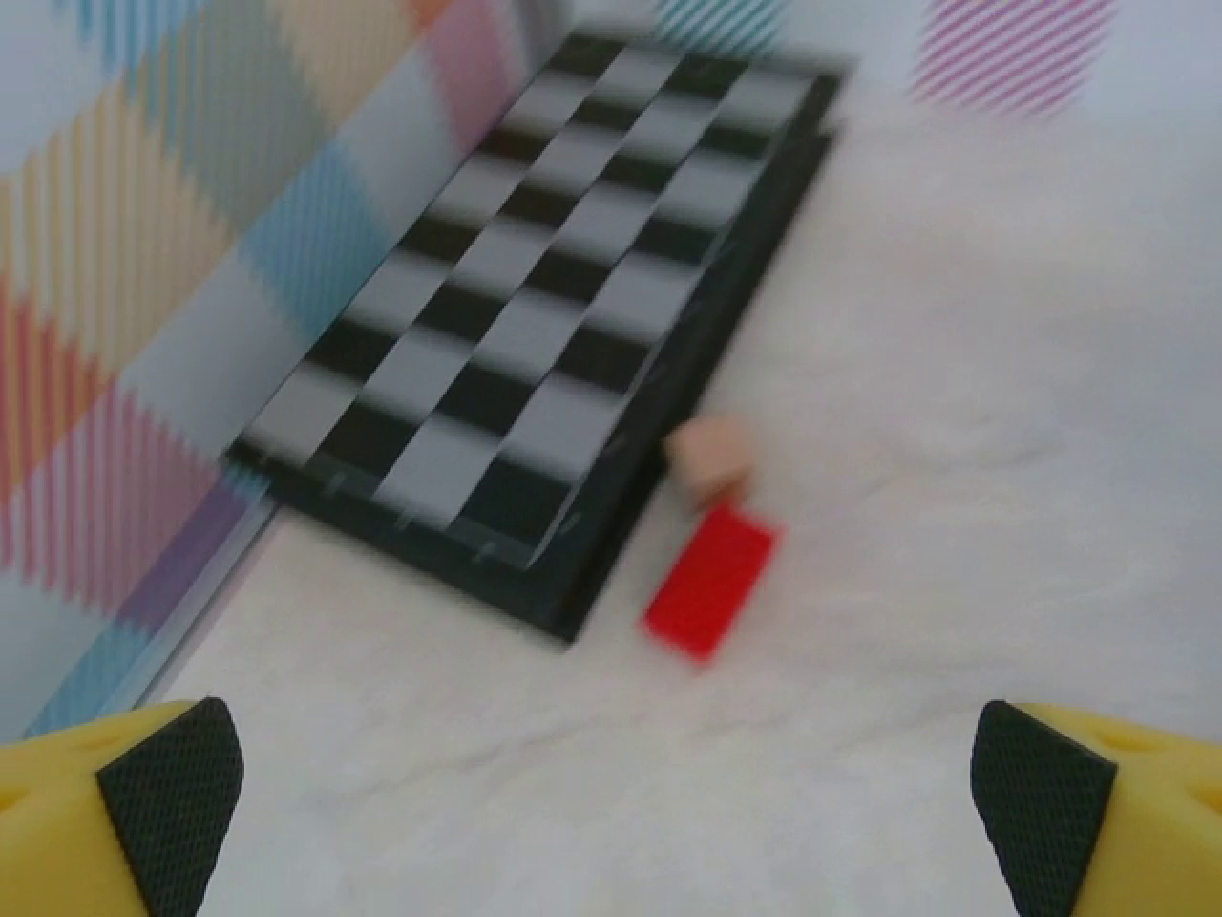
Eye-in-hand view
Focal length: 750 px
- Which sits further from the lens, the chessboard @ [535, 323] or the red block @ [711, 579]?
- the chessboard
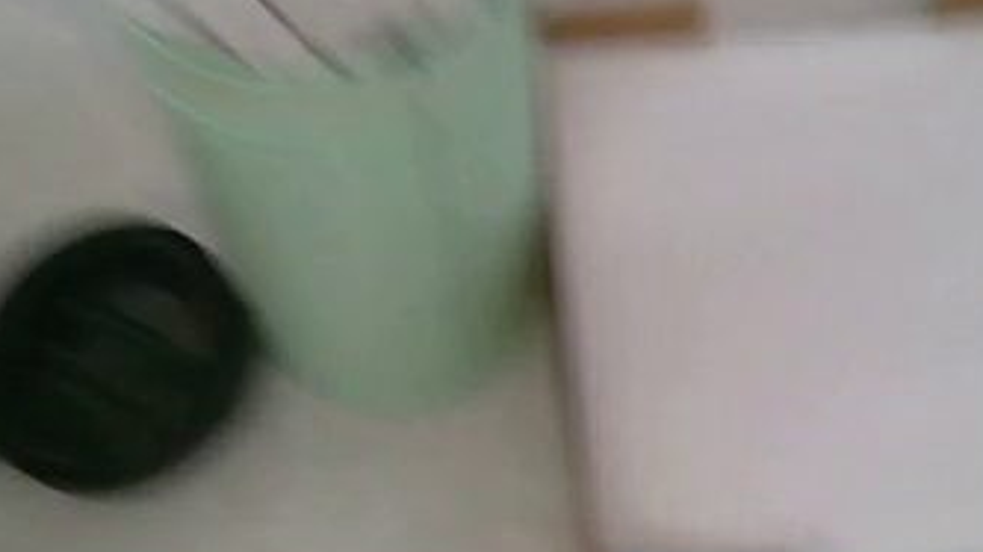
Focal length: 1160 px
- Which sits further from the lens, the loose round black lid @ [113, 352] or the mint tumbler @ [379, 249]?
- the loose round black lid
